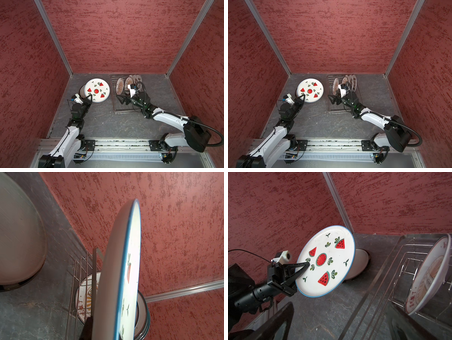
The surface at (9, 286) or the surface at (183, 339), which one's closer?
surface at (9, 286)
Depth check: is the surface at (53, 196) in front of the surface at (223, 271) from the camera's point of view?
yes
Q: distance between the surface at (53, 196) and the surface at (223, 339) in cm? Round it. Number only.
107
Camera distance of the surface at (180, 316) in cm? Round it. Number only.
86
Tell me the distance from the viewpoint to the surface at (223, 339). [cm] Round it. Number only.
74
